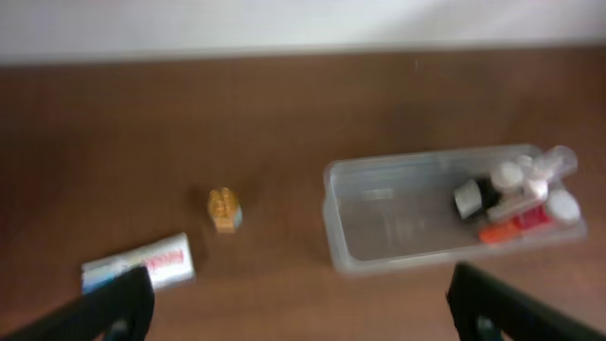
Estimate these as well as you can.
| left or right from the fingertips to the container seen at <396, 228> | right |
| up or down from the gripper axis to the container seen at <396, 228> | down |
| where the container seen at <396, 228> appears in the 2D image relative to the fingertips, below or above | above |
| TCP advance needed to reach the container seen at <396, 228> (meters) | 0.301 |
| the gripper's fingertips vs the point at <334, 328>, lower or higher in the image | higher |
